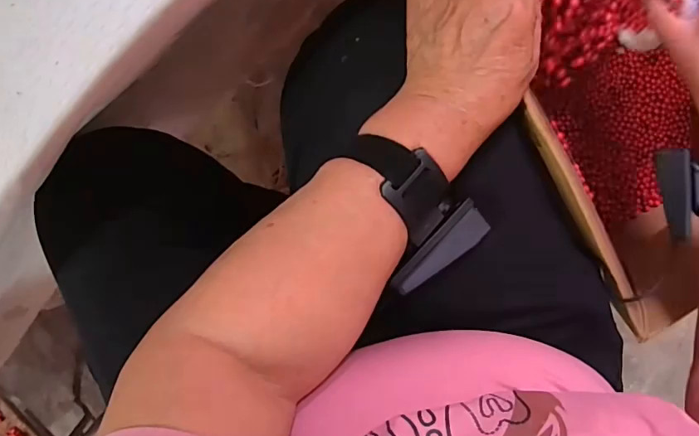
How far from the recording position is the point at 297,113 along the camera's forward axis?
14.83 inches

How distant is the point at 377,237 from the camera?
25.8cm

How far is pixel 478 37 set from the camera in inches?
10.61

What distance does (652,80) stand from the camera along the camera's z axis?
51.1cm

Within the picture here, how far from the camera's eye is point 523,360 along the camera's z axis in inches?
10.91

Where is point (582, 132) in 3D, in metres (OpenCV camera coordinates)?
(0.270, -0.096, 0.544)

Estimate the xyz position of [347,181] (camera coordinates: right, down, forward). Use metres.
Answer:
(-0.001, -0.019, 0.261)

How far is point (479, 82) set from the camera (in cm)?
27.6

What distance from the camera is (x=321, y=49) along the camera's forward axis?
0.354 metres

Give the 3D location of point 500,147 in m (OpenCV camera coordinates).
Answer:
(0.101, -0.047, 0.330)

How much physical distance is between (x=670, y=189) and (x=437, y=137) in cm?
19.7

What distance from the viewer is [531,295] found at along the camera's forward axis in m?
0.310

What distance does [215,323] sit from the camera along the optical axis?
228 mm
